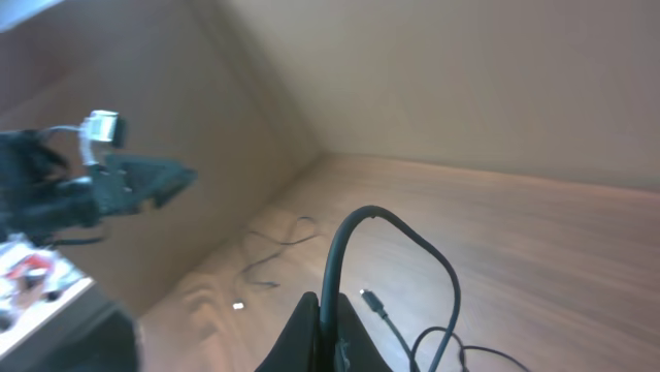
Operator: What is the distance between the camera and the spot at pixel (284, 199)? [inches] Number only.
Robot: 42.3
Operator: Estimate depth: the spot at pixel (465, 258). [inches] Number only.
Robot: 21.9
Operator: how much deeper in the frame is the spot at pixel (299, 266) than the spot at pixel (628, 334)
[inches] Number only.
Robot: 15.7
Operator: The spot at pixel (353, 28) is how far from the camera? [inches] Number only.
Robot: 27.6
